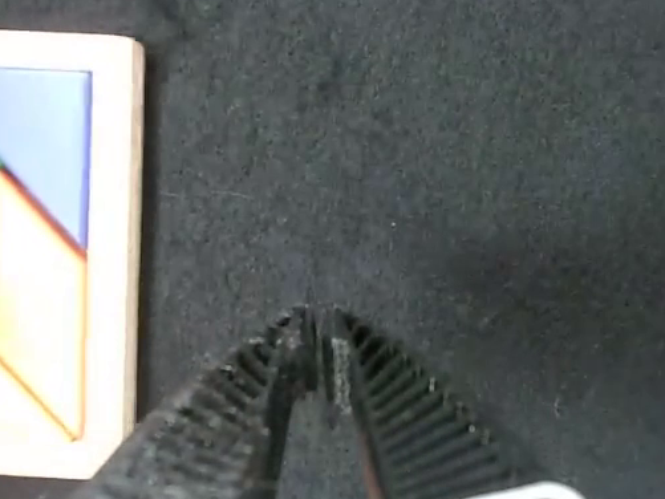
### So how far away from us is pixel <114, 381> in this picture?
17.3 centimetres.

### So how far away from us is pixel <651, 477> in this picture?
16.6 centimetres.

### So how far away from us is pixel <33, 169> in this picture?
17.2 centimetres.

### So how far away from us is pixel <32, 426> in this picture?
17.3 centimetres.

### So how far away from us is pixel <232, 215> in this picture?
17.1 centimetres.

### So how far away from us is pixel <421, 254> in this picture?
16.8 centimetres.

